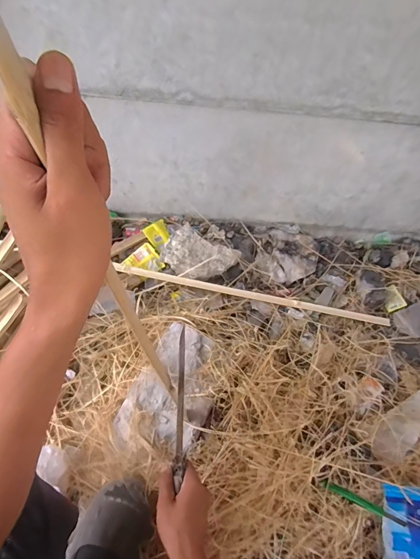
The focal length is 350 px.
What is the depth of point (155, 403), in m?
0.86
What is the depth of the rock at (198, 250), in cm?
115.0
